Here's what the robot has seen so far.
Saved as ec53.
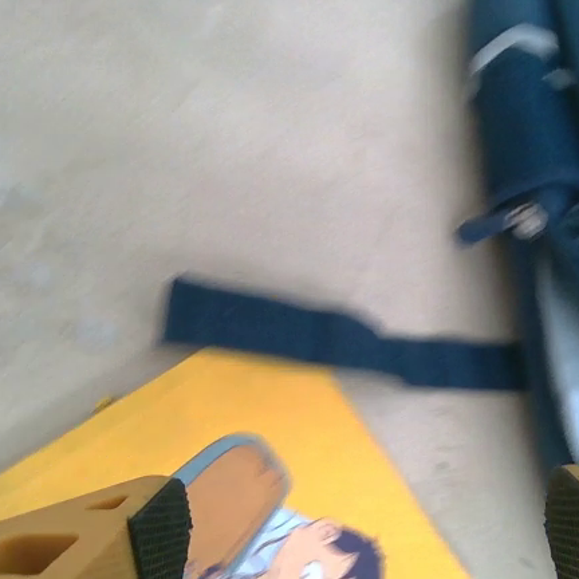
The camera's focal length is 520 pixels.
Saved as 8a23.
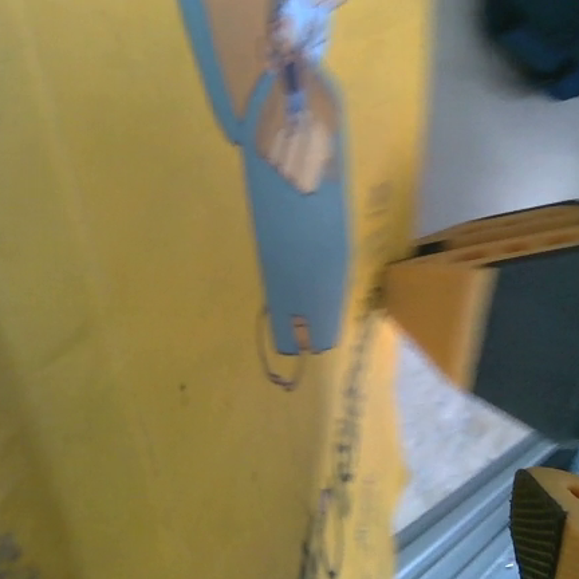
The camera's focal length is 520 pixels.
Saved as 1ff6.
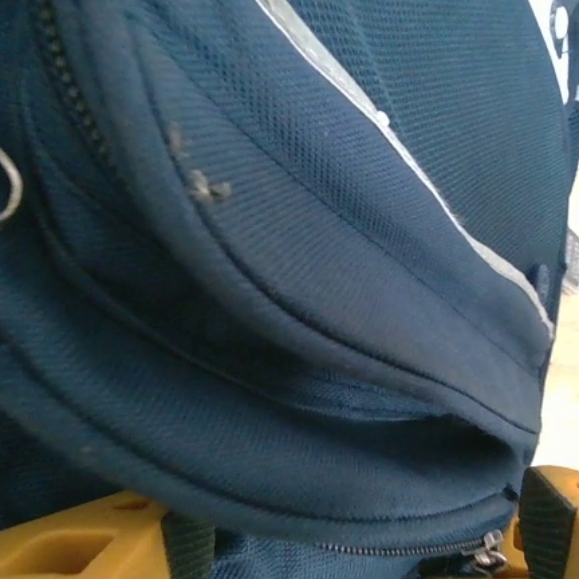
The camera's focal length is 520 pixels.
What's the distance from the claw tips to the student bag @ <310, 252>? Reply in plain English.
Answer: 1.8 in from the fingertips.
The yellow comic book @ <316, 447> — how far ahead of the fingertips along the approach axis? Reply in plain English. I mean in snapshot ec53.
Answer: About 3.1 in.
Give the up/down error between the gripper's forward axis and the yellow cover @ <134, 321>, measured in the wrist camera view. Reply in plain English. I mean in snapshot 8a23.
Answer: Around 0.8 in up, I think.
